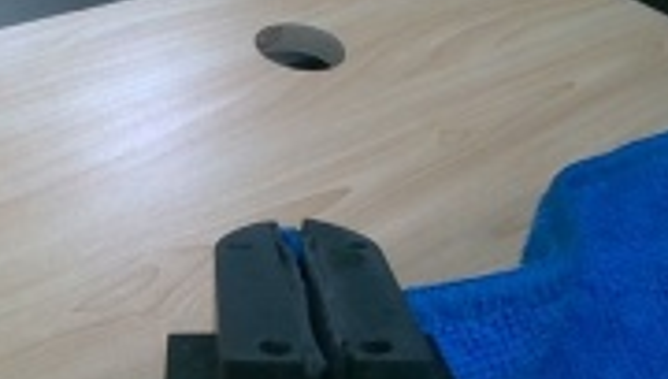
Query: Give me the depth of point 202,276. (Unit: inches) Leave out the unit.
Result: 11.6
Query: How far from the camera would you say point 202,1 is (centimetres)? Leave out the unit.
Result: 46.4
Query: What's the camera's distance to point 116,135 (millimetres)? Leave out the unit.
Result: 351
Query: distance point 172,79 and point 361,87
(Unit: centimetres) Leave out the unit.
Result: 9.7
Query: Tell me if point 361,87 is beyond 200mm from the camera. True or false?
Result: True.
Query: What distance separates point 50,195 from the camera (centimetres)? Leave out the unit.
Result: 31.2
